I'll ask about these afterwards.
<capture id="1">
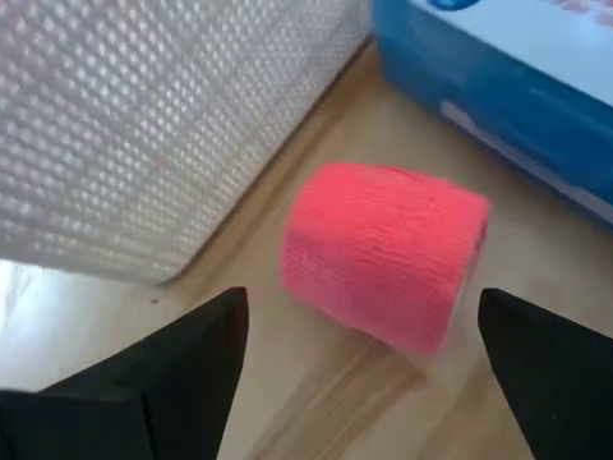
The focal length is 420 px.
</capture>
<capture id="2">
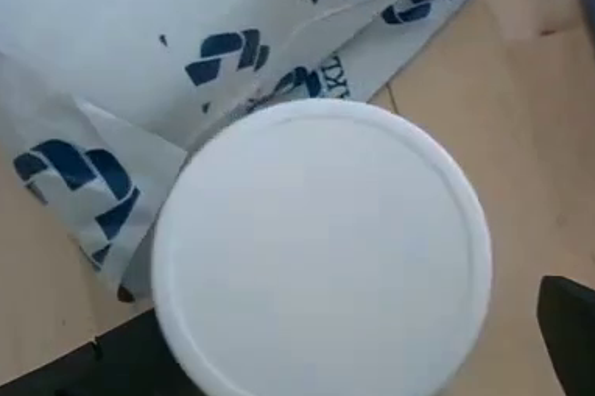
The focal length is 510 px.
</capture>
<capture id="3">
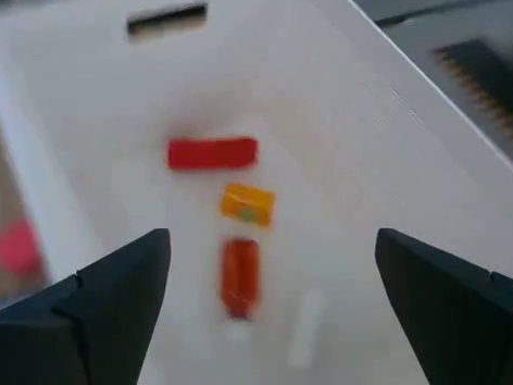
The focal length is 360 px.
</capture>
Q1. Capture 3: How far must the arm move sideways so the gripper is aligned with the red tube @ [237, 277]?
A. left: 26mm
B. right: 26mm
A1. A

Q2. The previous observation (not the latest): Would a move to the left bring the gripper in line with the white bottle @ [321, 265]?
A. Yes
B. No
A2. A

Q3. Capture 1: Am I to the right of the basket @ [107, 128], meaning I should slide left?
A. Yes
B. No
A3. A

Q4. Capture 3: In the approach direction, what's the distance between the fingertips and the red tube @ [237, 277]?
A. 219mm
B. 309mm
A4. A

